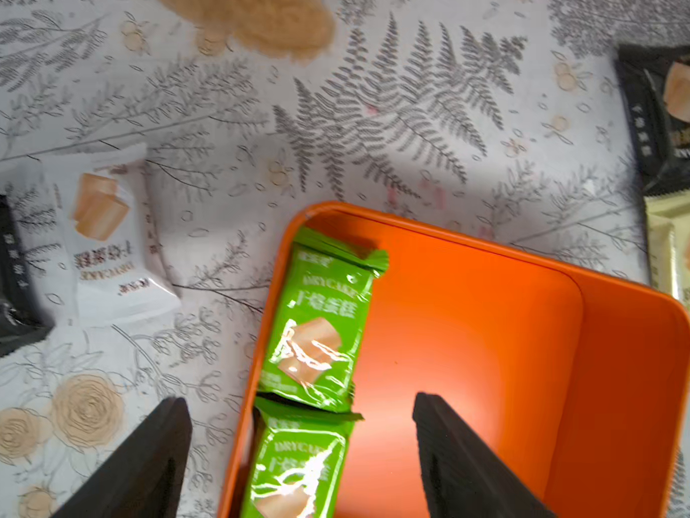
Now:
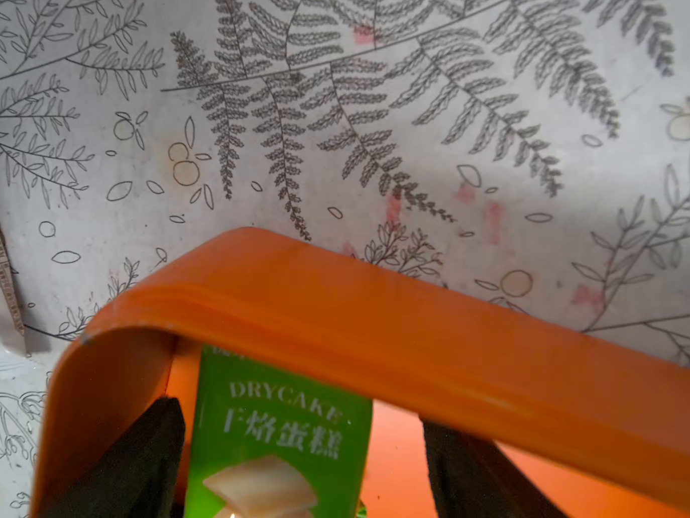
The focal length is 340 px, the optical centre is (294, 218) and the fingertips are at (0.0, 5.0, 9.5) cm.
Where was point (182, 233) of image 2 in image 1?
[274, 213]
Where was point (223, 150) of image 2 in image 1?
[300, 165]
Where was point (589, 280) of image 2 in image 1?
[485, 223]
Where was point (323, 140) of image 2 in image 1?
[354, 159]
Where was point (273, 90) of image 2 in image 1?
[327, 134]
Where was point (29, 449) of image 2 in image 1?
[155, 377]
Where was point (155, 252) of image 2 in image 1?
[258, 225]
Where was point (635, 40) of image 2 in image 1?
[487, 115]
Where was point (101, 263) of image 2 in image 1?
[222, 234]
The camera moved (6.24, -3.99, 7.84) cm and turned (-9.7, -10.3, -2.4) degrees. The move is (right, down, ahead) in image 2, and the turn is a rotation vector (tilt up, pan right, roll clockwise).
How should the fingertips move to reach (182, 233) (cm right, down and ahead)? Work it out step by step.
Match in image 1: (274, 213)
Lens distortion: small
Without the rotation = (274, 213) rotated by (9.7, 10.3, 2.4) degrees = (337, 155)
Parallax in x = 337 - 182 = 155 px
Pixels from centre = 337 - 294 = 43 px
Depth = (focal length * move right - pixels from centre * move ahead) / parallax = (340 * 6.24 - 43 * 7.84) / 155 = (2121.6 - 337.12) / 155 = 1784.48 / 155 = 11.5 cm
Right of the camera = (x - centre x) * depth / focal length = (182 - 294) * 11.5 / 340 = -3.8 cm
Down from the camera = (y - centre y) * depth / focal length = (233 - 218) * 11.5 / 340 = 0.5 cm
From the fingertips = (right, down, depth) - fingertips = (-3.8, 0.5, 11.5) - (0.0, 5.0, 9.5) = (-3.8, -4.5, 2.0) cm
Between the fingers? no
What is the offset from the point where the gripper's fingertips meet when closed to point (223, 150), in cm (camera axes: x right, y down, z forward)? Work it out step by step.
Match in image 1: (300, 165)
Lens distortion: small
Without the rotation = (300, 165) rotated by (9.7, 10.3, 2.4) degrees = (367, 104)
Parallax in x = 367 - 223 = 144 px
Pixels from centre = 367 - 294 = 73 px
Depth = (focal length * move right - pixels from centre * move ahead) / parallax = (340 * 6.24 - 73 * 7.84) / 144 = (2121.6 - 572.32) / 144 = 1549.28 / 144 = 10.8 cm
Right of the camera ≈ -2.3 cm
Down from the camera ≈ -2.0 cm
From the fingertips = (right, down, depth) - fingertips = (-2.3, -2.0, 10.8) - (0.0, 5.0, 9.5) = (-2.3, -7.0, 1.3) cm
Between the fingers? no
